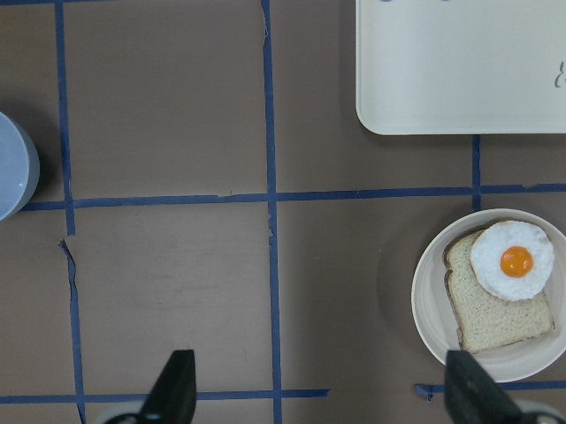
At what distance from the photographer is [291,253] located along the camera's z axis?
1.611 feet

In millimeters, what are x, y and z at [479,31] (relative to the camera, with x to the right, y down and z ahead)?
(225, -212, 474)

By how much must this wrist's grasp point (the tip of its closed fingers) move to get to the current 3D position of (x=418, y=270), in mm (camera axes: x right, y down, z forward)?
(138, 7, 304)

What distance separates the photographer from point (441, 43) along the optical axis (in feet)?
1.558

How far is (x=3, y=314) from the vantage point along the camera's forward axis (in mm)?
498

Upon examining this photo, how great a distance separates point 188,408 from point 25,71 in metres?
0.500

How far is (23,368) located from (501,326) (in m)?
0.574

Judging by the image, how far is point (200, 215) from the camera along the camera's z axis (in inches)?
19.29

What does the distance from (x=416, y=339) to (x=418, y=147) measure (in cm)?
23.1

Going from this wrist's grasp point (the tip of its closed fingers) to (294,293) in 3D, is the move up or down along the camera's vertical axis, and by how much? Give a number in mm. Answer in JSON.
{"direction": "down", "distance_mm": 39}

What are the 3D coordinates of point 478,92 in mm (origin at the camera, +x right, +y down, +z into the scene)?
(224, -142, 477)

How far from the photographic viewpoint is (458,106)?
1.569 feet

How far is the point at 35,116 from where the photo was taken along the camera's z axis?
0.486 meters

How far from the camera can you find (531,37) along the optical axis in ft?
1.553

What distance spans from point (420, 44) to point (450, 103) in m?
0.077

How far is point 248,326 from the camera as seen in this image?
0.496 meters

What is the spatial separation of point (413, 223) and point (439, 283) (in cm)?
7.8

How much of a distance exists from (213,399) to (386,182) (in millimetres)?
336

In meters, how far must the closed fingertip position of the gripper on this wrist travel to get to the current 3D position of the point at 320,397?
0.379

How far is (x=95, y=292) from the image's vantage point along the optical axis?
1.626 feet

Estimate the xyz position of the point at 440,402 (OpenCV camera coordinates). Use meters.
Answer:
(0.189, 0.230, 0.498)

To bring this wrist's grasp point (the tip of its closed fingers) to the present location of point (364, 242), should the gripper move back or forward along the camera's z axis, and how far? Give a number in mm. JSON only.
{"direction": "forward", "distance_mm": 329}

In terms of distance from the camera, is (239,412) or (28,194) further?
(239,412)
